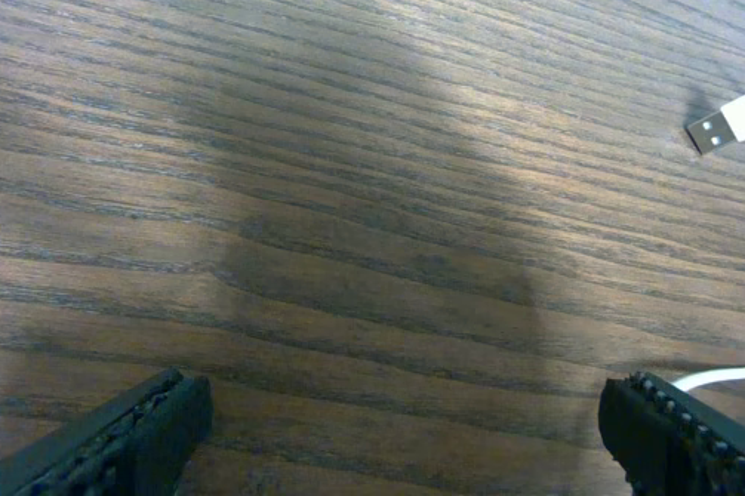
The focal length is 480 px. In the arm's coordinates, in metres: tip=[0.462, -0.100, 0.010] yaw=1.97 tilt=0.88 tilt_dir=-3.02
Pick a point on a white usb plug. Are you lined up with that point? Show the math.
White usb plug: at (738, 116)
Spot straight below the gripper: (376, 403)
Offset right in the image ≈ 0.122 m
Offset up in the image ≈ 0.096 m
Image right, in the arm's axes = (cos(yaw), sin(yaw)) = (cos(1.97), sin(1.97)) = (-0.389, 0.921)
Image up, in the arm's axes = (-sin(yaw), cos(yaw)) = (-0.921, -0.389)
Move = offset right × image right + offset up × image up = 0.122 × (-0.389, 0.921) + 0.096 × (-0.921, -0.389) = (-0.136, 0.075) m
New position = tip + move = (0.462, -0.100) + (-0.136, 0.075) = (0.326, -0.025) m
Distance to move = √((-0.136)² + 0.075²) = 0.155 m
Lined up (within 0.02 m)? 0.155 ≥ 0.02, so no
